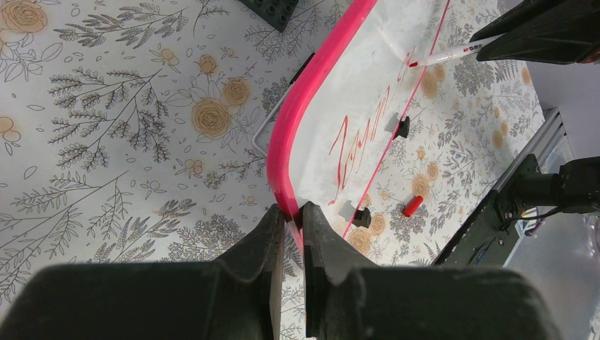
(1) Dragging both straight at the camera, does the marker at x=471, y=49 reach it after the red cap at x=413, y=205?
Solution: no
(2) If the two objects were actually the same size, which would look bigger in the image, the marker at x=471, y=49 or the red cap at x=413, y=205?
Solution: the marker
